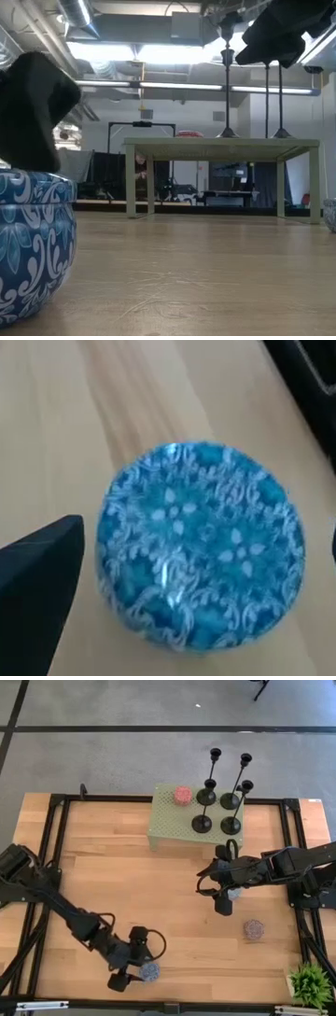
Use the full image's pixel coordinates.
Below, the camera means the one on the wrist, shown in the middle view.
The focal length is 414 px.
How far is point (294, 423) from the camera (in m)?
0.191
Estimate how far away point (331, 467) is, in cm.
18.3
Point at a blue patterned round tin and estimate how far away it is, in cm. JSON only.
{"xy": [201, 541], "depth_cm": 11.1}
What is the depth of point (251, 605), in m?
0.107
